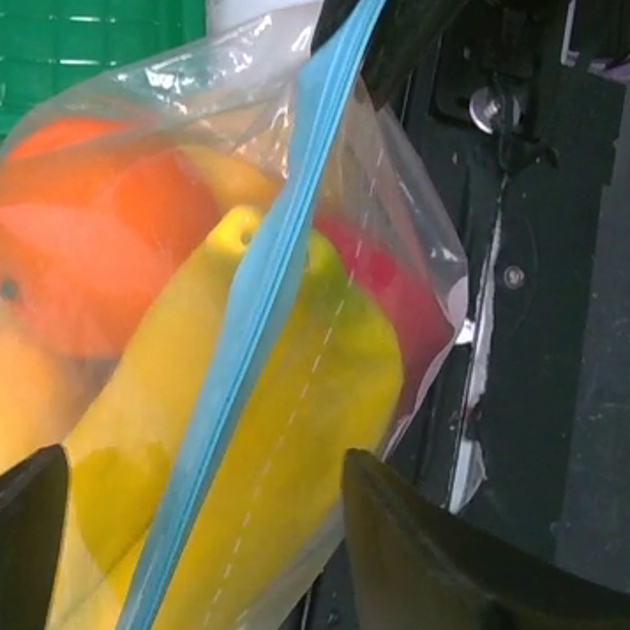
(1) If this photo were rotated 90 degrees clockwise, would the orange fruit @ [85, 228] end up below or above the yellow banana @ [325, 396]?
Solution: above
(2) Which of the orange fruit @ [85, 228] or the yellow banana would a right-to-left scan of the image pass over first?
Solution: the yellow banana
